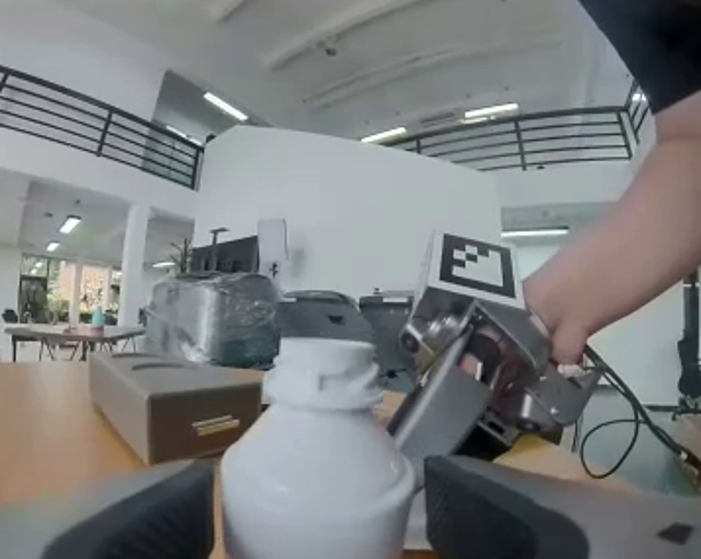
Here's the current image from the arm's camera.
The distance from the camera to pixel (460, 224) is 3.0 meters.
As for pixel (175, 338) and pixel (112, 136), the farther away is pixel (112, 136).
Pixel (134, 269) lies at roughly 4.5 meters from the camera.
